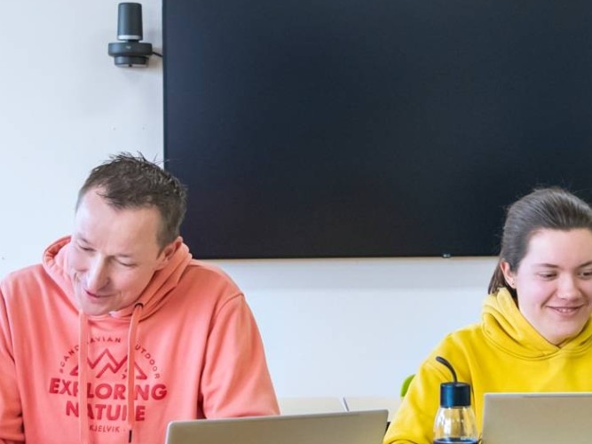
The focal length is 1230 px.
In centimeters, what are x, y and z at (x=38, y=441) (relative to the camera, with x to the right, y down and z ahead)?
(-42, 36, 204)

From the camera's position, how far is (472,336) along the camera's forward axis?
2138 millimetres

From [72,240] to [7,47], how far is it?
6.45ft

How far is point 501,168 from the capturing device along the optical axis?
3729 millimetres

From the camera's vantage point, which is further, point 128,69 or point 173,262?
point 128,69

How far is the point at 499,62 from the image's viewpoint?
12.2 feet

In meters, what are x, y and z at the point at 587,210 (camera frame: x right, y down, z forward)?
(0.51, -0.02, 2.15)

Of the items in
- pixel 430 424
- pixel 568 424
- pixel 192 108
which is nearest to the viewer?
pixel 568 424

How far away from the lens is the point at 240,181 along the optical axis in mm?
3720

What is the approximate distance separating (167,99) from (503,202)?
1.06 m

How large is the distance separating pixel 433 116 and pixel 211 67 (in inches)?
27.0

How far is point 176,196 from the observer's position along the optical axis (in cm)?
200

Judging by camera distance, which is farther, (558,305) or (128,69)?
(128,69)

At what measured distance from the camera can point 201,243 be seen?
3733 millimetres

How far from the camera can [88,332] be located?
6.75ft

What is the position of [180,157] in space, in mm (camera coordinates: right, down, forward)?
(-346, -194, 3712)

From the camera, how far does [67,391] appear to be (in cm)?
204

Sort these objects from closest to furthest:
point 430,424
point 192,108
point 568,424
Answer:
1. point 568,424
2. point 430,424
3. point 192,108

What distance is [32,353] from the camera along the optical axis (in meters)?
2.05

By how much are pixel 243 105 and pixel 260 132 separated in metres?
0.10

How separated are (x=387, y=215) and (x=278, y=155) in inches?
14.9

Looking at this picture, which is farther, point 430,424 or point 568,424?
point 430,424

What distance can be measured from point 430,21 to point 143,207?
79.1 inches
